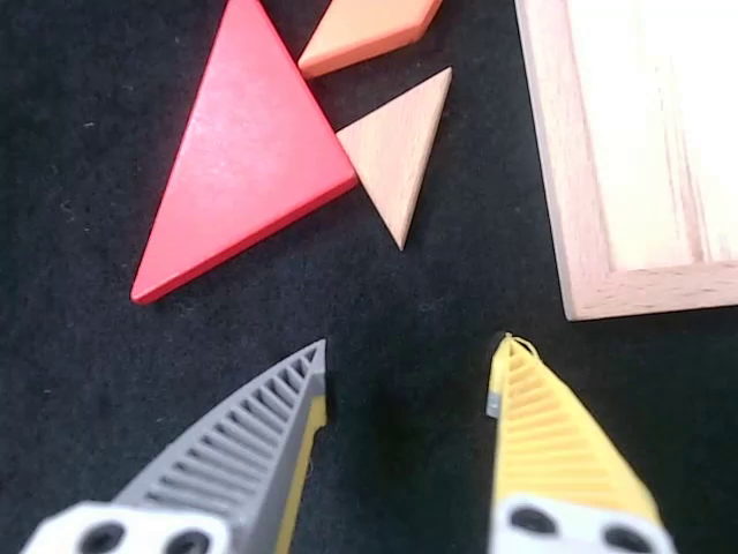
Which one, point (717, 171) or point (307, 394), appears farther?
point (717, 171)

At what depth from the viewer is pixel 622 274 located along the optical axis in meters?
0.123

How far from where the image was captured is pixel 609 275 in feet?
0.403

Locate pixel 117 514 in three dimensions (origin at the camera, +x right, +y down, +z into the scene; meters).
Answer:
(-0.032, 0.032, 0.070)

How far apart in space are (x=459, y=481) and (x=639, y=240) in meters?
0.074

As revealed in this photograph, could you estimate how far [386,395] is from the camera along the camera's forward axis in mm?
134

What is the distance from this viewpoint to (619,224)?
130 mm

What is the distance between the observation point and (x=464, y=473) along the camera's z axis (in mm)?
130

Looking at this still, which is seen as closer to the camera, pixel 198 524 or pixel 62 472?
pixel 198 524

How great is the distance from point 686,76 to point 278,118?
0.104 m

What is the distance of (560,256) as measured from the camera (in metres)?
0.128

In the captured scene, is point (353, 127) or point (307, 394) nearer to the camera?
point (307, 394)

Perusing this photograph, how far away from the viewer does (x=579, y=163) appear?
12.7cm

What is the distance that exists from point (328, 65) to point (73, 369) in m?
0.108

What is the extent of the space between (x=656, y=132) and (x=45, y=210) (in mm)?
166

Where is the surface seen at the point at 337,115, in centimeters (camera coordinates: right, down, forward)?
(-0.5, -4.2, 14.3)

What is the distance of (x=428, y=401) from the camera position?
133 millimetres

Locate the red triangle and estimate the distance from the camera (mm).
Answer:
(236,162), 139 mm

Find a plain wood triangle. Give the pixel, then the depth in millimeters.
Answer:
(398, 143), 139 millimeters
